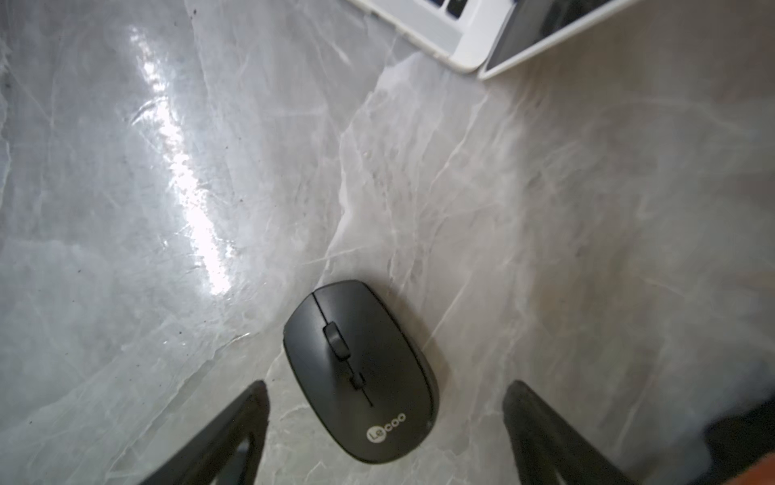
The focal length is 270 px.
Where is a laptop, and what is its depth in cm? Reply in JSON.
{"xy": [485, 36], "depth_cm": 12.5}
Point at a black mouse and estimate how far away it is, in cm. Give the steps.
Position in the image: (361, 369)
Opposite edges: (304, 299), (416, 446)
Span in pixels = √((416 - 304)² + (446 - 299)²) = 185 px
Actual span ≈ 9.0 cm
Distance = focal length × actual span / span in pixels = 270 × 9.0 / 185 = 13.1 cm
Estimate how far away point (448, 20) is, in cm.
12.3
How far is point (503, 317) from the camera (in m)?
0.16
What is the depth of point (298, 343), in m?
0.13
